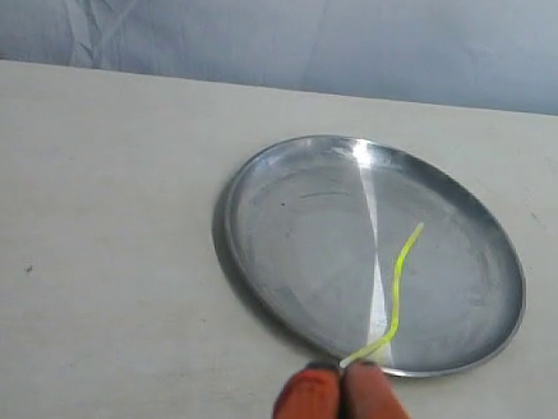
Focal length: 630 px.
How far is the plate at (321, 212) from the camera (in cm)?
49.9
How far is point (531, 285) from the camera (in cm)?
55.3
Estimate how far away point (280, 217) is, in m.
0.510
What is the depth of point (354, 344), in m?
0.445
